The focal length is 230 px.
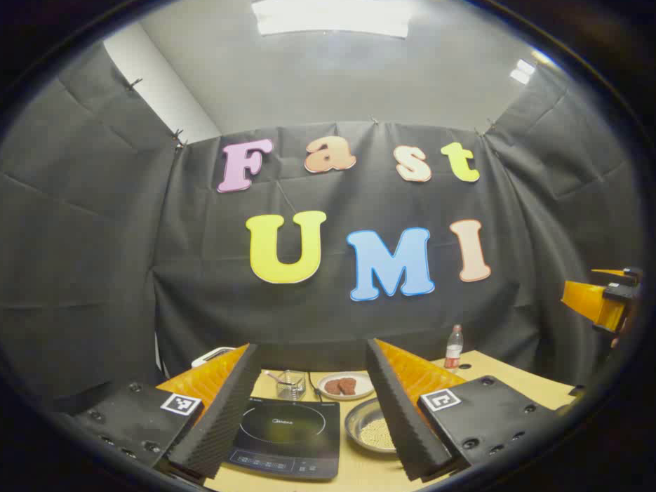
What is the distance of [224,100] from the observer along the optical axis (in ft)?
7.064

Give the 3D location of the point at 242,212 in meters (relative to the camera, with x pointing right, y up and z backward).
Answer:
(-0.404, 0.184, -0.999)

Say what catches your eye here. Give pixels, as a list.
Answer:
- induction cooktop [288,436]
- worktop [509,377]

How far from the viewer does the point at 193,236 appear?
95.9 centimetres

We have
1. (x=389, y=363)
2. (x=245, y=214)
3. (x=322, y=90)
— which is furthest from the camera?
(x=322, y=90)

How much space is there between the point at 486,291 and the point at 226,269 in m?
1.224

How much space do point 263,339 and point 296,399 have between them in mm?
363

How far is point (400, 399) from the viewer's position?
0.241ft

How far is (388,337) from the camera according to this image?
0.838 m

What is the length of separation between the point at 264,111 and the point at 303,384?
3.359 m

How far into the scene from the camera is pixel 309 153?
1.113 metres

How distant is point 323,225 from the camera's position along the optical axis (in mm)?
980

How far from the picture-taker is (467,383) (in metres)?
0.068

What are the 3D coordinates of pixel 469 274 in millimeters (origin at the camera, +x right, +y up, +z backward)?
(655, -143, -884)

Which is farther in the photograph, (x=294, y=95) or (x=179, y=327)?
(x=294, y=95)

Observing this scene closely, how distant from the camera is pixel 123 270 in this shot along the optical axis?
0.665 metres

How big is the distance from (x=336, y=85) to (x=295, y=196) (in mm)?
2277

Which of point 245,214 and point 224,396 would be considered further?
point 245,214
